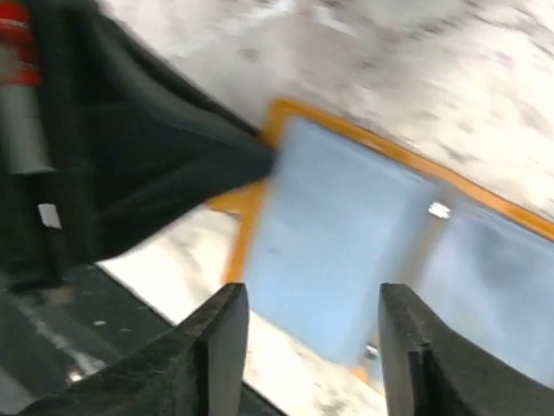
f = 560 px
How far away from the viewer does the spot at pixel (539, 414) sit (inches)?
The depth is 2.4 in.
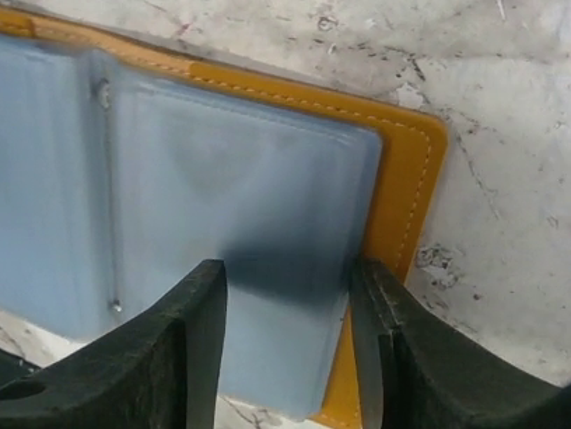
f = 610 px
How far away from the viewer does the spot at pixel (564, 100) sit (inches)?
The depth is 4.5 in.
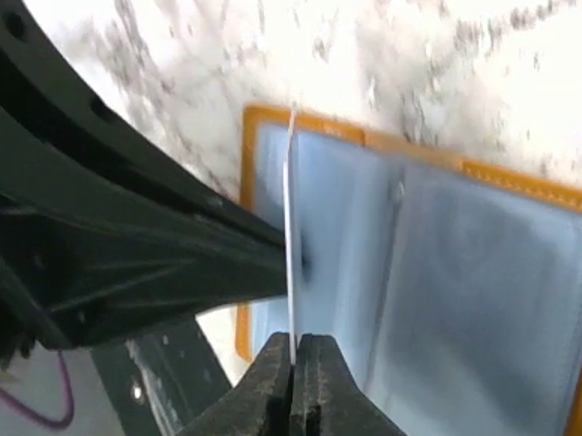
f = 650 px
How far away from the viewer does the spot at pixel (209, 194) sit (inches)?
The depth is 8.1 in.
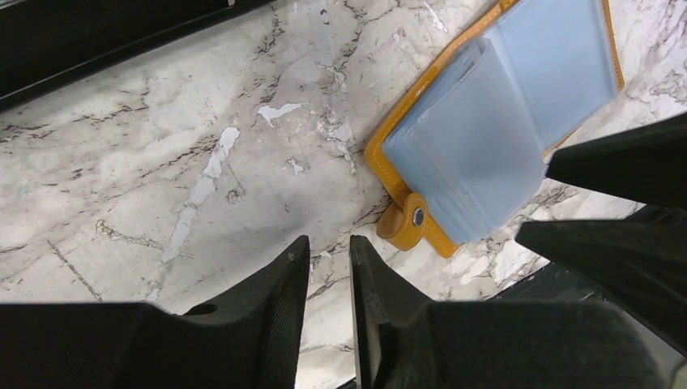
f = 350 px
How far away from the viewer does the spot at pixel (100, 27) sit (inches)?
The depth is 3.3 in.
